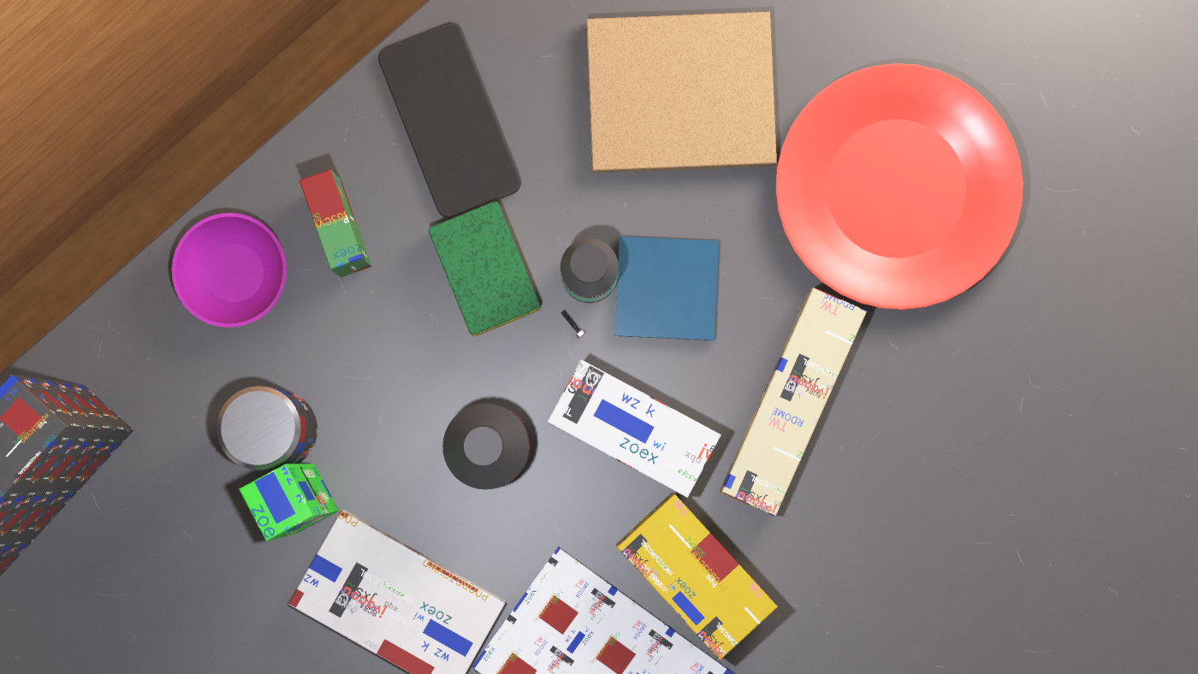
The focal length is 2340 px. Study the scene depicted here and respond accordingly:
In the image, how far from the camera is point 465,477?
6.059 feet

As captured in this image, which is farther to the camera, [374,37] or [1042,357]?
[374,37]

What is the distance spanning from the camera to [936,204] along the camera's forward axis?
1.962 meters

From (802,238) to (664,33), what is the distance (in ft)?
0.676

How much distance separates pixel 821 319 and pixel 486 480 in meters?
0.310

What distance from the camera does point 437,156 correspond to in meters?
1.959

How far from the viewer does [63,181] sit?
7.976 ft

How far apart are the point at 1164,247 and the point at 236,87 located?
1.131m

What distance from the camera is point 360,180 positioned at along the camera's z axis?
6.451 feet

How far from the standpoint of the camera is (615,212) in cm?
196.5

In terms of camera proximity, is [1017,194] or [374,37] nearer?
[1017,194]

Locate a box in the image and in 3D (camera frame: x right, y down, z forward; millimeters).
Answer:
[696,576], at (78, 191, 1870)

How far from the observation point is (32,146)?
7.355 feet

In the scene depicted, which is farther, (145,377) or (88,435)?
(145,377)

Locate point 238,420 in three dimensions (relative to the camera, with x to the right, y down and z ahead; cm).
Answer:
(-28.3, 6.5, 183.4)

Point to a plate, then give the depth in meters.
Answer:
(899,186), 1.963 meters

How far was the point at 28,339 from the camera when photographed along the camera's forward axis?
8.660 ft

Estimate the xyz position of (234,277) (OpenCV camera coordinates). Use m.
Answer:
(-0.306, -0.050, 1.958)

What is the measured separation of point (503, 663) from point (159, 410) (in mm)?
358
